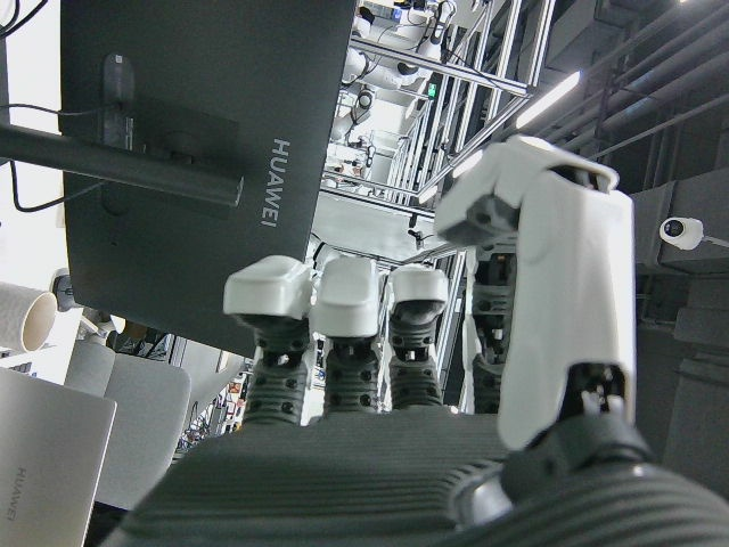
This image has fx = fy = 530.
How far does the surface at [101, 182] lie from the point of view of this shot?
62.6 cm.
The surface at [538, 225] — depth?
11.0 cm.
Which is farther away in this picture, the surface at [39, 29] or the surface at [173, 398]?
The surface at [173, 398].
